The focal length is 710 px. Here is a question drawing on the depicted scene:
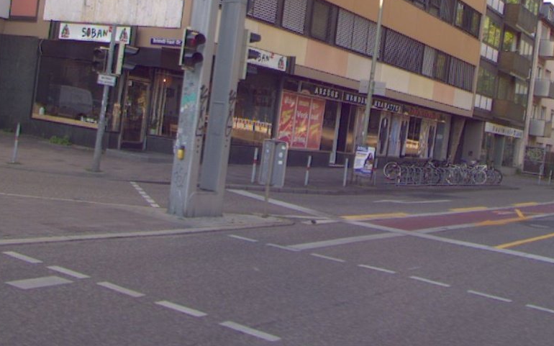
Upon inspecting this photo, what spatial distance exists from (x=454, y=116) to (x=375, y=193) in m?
18.5

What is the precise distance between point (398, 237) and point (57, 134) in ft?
43.5

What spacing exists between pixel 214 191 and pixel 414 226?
15.5ft

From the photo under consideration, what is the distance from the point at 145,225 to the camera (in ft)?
33.0

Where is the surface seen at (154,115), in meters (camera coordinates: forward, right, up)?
(22.22, -3.80, 1.74)

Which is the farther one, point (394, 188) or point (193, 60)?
point (394, 188)

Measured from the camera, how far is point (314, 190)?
20.0 m

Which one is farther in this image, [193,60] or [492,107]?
[492,107]

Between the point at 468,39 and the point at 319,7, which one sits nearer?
the point at 319,7

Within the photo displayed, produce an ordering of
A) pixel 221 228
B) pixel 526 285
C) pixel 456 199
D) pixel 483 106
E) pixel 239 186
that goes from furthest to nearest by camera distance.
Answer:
pixel 483 106 → pixel 456 199 → pixel 239 186 → pixel 221 228 → pixel 526 285

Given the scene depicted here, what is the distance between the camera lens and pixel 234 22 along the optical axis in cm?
1128

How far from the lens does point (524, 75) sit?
44046mm

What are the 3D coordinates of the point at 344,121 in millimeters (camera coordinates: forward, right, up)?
(29081, 2832, 2041)

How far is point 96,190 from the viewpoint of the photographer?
14023mm

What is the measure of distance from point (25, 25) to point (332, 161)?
506 inches

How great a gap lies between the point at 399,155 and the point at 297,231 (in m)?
23.0

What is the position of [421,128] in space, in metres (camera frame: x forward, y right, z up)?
(35.35, 7.26, 2.18)

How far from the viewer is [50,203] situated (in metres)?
11.1

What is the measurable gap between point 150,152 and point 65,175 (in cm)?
541

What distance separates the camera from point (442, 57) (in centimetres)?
3446

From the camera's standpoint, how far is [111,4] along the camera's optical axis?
67.5 ft

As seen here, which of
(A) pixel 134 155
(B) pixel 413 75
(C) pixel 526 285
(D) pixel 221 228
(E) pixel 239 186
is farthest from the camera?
(B) pixel 413 75

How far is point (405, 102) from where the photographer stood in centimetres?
3124
